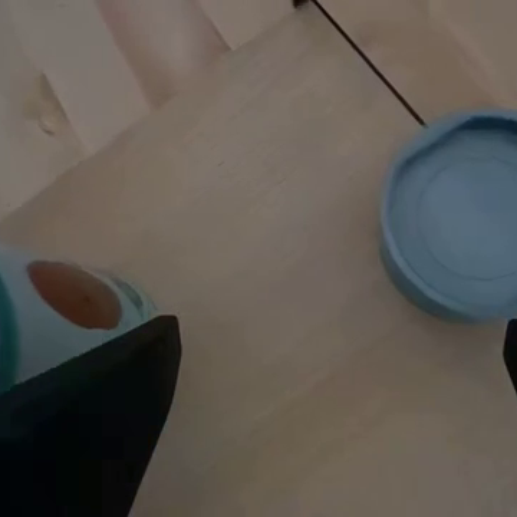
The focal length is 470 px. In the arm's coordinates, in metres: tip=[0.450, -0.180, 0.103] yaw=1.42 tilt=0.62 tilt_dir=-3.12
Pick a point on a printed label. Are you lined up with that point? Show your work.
Printed label: at (75, 295)
Where the gripper would land if it went straight down: (362, 360)
Offset right in the picture: about -0.075 m
Offset up in the picture: about 0.015 m
Picture right, in the arm's axes = (cos(yaw), sin(yaw)) = (cos(1.42), sin(1.42)) = (0.150, 0.989)
Picture up, in the arm's axes = (-sin(yaw), cos(yaw)) = (-0.989, 0.150)
Move = offset right * picture right + offset up * picture up = -0.075 * (0.150, 0.989) + 0.015 * (-0.989, 0.150) = (-0.026, -0.072) m
New position = tip + move = (0.450, -0.180) + (-0.026, -0.072) = (0.424, -0.252) m
Length of the move = sqrt((-0.026)^2 + (-0.072)^2) = 0.077 m
Lined up (within 0.02 m)? 0.077 >= 0.02, so no
